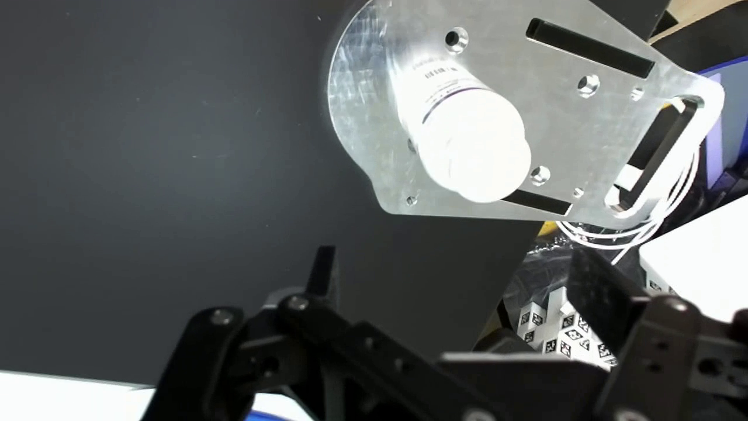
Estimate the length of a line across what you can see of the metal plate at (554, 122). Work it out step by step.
Physical size ≈ 28.6 cm
Edge pixels: (326, 96), (713, 122)
Apparent size = sqrt((713 - 326)^2 + (122 - 96)^2) = 388 px
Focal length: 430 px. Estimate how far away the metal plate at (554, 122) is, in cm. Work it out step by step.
Distance from the camera = focal length * physical size / apparent size = 430 * 28.6 / 388 = 31.7 cm
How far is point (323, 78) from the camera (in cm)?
29.5
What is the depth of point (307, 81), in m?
0.295
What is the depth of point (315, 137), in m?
0.316
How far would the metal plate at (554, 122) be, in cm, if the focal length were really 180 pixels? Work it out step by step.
Distance from the camera = focal length * physical size / apparent size = 180 * 28.6 / 388 = 13.3 cm
